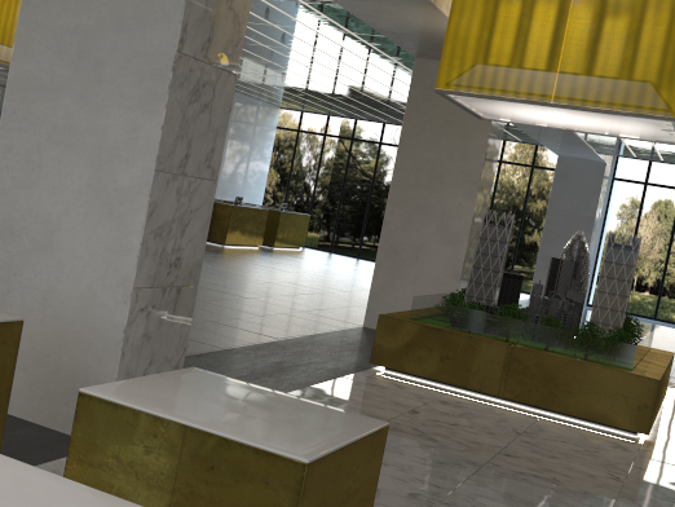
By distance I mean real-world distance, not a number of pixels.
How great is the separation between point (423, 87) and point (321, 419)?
16651 mm

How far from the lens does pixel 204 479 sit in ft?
18.4

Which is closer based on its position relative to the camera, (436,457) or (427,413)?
(436,457)

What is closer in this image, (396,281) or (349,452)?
(349,452)

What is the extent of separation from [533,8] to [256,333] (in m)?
6.46

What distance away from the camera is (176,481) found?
5665mm

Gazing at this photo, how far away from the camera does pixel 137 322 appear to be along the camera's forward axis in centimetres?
933

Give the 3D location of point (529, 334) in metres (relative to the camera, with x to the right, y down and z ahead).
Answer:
(2.54, 1.11, 16.82)

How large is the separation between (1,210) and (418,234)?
45.3 feet

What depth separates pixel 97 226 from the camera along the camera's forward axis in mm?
9223

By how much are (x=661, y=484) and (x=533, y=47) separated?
598cm

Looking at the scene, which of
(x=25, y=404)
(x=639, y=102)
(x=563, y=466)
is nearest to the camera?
(x=25, y=404)

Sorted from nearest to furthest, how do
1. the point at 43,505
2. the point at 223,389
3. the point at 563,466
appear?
the point at 43,505
the point at 223,389
the point at 563,466

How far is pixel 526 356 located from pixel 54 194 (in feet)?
29.0

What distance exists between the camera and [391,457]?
11.5m

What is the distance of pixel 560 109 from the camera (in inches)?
648

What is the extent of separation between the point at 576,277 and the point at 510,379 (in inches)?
171

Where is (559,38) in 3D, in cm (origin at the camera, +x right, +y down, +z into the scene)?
(286, -290, 1604)

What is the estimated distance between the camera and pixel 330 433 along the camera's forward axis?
6201 mm

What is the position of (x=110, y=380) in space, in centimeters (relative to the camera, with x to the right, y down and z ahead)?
(-187, 108, 918)

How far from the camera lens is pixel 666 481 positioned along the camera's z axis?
13.6 meters

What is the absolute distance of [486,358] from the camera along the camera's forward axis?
16.6 metres
